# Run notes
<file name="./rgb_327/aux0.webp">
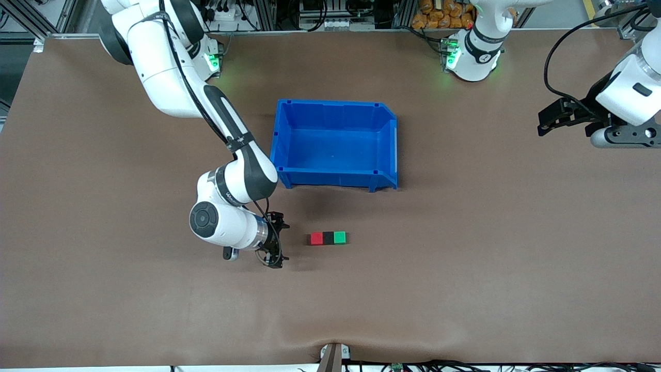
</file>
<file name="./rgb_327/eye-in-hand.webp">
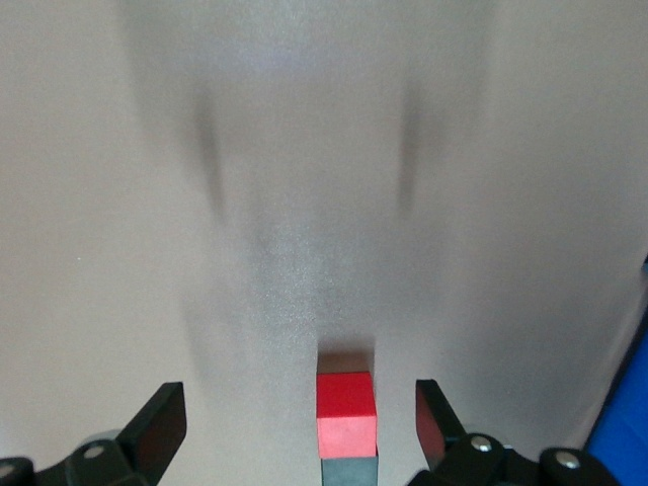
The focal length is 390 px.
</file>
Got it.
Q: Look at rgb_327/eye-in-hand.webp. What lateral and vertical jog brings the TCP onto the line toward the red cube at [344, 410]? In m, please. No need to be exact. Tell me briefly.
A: 0.02 m right and 0.04 m down, then it's aligned.
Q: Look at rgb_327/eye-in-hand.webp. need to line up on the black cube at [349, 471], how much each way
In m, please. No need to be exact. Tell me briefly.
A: Just 0.03 m right and 0.09 m down.
